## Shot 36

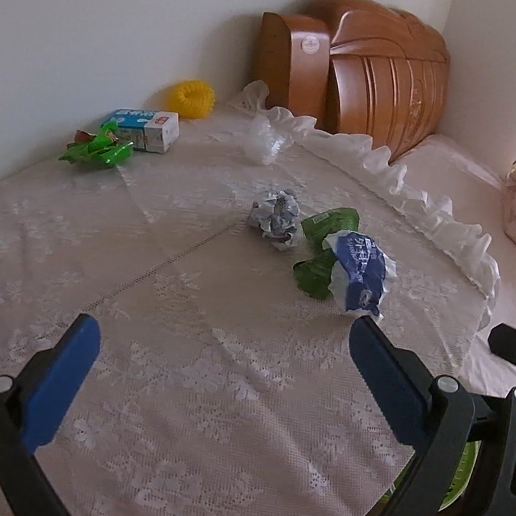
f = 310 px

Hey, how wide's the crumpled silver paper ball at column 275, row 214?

The crumpled silver paper ball at column 275, row 214 is roughly 2.0 inches across.

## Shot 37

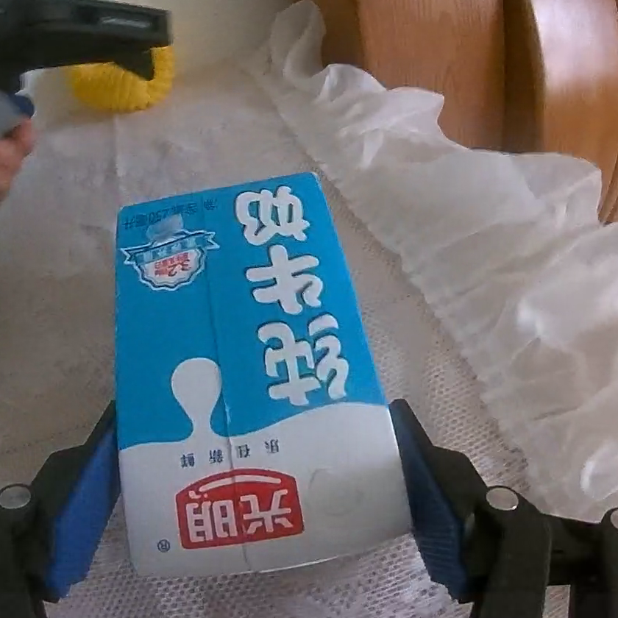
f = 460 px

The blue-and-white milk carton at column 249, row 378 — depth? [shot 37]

The range from the camera to the blue-and-white milk carton at column 249, row 378 is 4.0 inches.

